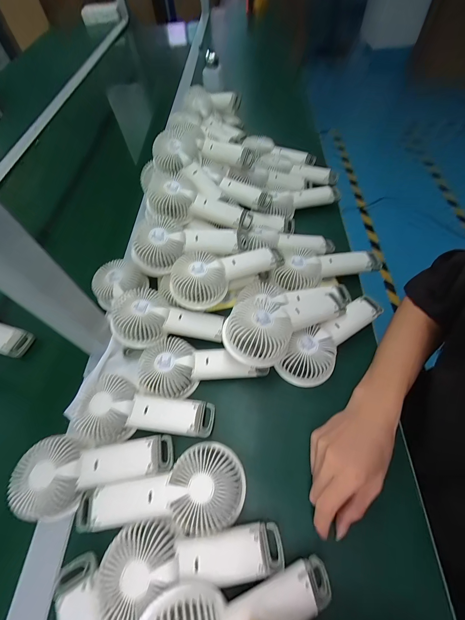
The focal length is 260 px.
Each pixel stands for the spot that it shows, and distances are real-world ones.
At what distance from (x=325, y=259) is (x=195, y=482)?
36.8cm

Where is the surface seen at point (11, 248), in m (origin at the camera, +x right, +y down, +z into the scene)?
(-0.192, -0.054, 0.229)

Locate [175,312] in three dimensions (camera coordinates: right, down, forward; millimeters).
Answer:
(-86, 4, 399)

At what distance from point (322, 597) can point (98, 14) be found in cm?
225.3

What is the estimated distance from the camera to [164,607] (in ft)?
0.760

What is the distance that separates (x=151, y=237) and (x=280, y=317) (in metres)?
0.228

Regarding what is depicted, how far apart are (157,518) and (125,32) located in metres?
2.145

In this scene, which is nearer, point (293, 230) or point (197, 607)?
point (197, 607)

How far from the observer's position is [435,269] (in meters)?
0.358

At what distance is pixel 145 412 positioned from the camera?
0.337 meters

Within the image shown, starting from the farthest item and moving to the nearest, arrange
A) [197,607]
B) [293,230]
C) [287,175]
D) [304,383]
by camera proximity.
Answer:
[287,175], [293,230], [304,383], [197,607]

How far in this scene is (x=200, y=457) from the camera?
31.3 cm

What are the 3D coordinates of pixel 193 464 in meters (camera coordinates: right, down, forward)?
(-0.045, 0.176, 0.301)

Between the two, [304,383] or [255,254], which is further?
[255,254]

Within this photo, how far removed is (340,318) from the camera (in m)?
0.386

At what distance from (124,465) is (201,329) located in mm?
194

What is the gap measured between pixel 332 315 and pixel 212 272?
18.4 cm

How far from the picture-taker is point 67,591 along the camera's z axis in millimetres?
259

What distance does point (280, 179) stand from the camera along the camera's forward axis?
0.565 m

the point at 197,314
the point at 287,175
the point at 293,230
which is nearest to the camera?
the point at 197,314

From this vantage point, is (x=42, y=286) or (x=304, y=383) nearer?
(x=42, y=286)

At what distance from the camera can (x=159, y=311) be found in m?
0.384

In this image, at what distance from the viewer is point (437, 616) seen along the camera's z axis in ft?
0.821
